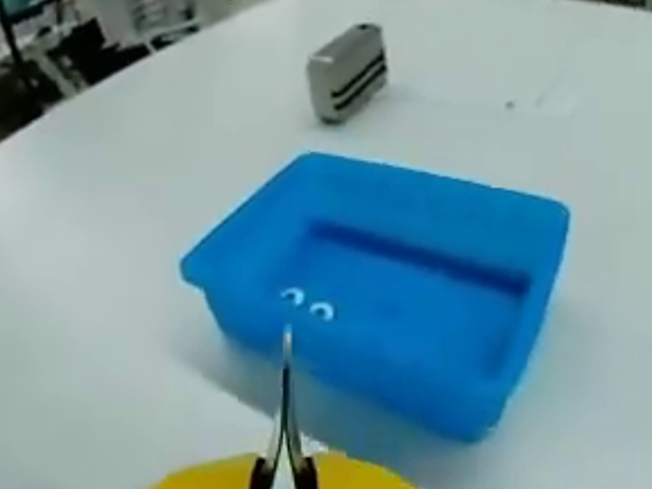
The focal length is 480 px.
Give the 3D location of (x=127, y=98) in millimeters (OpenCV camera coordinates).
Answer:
(-286, -213, 632)

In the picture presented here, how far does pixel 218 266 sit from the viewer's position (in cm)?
25.1

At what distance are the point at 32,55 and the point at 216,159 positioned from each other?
191.5 cm

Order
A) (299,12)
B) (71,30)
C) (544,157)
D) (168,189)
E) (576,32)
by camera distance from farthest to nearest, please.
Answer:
1. (71,30)
2. (299,12)
3. (576,32)
4. (168,189)
5. (544,157)

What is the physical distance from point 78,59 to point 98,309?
237.0 centimetres

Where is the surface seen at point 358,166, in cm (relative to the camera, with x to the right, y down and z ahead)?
(2.0, -4.6, 28.2)

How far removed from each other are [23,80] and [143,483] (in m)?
1.946

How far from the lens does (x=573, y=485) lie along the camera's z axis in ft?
0.542

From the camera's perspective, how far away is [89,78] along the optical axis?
86.18 inches

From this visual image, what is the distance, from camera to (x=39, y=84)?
6.413 ft

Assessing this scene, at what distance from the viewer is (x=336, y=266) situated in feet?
0.950

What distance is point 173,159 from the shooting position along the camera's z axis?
1.456ft

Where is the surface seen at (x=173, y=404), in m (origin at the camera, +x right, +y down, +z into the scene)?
(-0.077, 0.083, 0.229)

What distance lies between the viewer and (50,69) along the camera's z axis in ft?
6.229

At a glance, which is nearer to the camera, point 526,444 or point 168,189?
point 526,444

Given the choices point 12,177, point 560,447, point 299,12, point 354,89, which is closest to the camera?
point 560,447

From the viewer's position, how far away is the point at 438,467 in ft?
0.610

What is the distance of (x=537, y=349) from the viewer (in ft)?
0.733

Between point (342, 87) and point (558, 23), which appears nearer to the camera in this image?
point (342, 87)

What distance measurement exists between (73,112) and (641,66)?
80.2 centimetres

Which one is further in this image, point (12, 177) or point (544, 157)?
point (12, 177)

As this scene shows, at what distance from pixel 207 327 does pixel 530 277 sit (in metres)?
0.186

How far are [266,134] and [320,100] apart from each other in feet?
0.206
